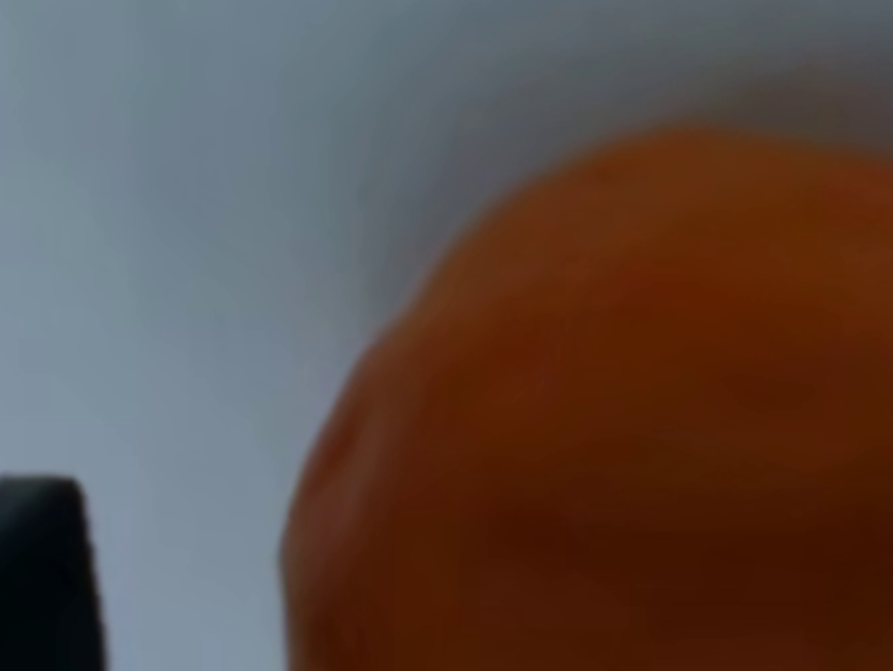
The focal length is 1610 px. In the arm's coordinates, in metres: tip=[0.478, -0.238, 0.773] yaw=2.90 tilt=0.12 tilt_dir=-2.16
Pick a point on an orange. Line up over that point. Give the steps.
Orange: pixel (762, 471)
Spot straight below the gripper: (713, 549)
Error right in the image ≈ 0.003 m
Error up in the image ≈ 0.010 m
Image right, in the arm's axes = (cos(yaw), sin(yaw)) = (cos(2.90), sin(2.90)) = (-0.971, 0.239)
Image up, in the arm's axes = (-sin(yaw), cos(yaw)) = (-0.239, -0.971)
Move = error right × image right + error up × image up = 0.003 × (-0.971, 0.239) + 0.010 × (-0.239, -0.971) = (-0.005, -0.009) m
Target = tip + move = (0.478, -0.238) + (-0.005, -0.009) = (0.473, -0.247) m
Distance to move = √((-0.005)² + (-0.009)²) = 0.010 m
Lined up to begin with (within 0.02 m)? 0.010 < 0.02, so yes
